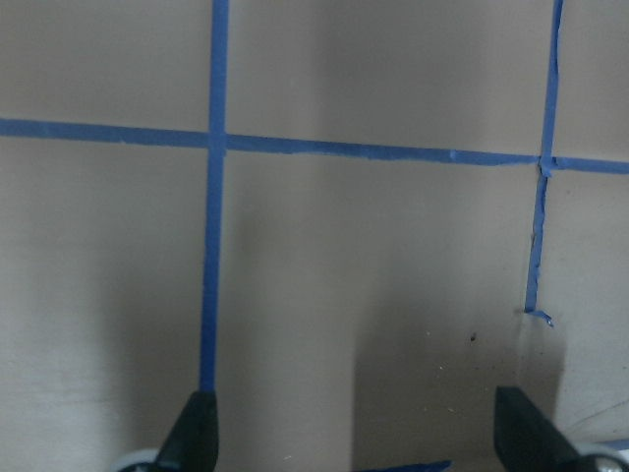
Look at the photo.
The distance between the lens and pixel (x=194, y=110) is 11.2 inches.
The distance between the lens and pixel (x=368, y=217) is 12.5 inches.
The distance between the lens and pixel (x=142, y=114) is 11.0 inches.
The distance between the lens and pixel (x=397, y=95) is 12.4 inches.
